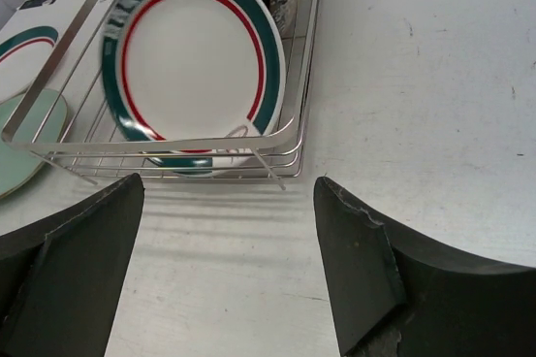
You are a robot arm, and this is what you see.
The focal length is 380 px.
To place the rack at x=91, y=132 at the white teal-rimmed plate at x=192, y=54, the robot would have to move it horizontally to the right in the image.
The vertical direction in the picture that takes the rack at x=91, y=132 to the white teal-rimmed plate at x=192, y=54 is up.
